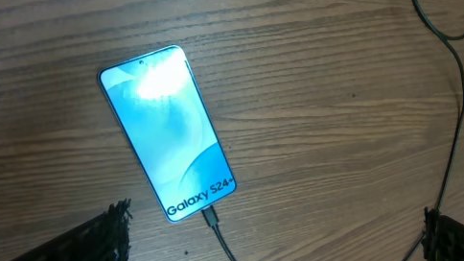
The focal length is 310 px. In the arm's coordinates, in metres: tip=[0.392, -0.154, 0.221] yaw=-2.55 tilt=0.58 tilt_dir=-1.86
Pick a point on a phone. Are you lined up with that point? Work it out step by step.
Phone: pixel (150, 87)
Going straight down, the gripper lands at: (171, 131)
Gap right in the picture ≈ -0.018 m
Gap up in the picture ≈ 0.041 m
Picture right, in the arm's axes = (cos(yaw), sin(yaw)) = (cos(-2.55), sin(-2.55)) = (-0.830, -0.558)
Picture up, in the arm's axes = (-sin(yaw), cos(yaw)) = (0.558, -0.830)
Move = gap right * picture right + gap up * picture up = -0.018 * (-0.830, -0.558) + 0.041 * (0.558, -0.830) = (0.038, -0.024) m
New position = tip + move = (0.392, -0.154) + (0.038, -0.024) = (0.430, -0.178) m
Length of the move = sqrt(0.038^2 + (-0.024)^2) = 0.045 m
Lined up (within 0.02 m)? 0.045 >= 0.02, so no
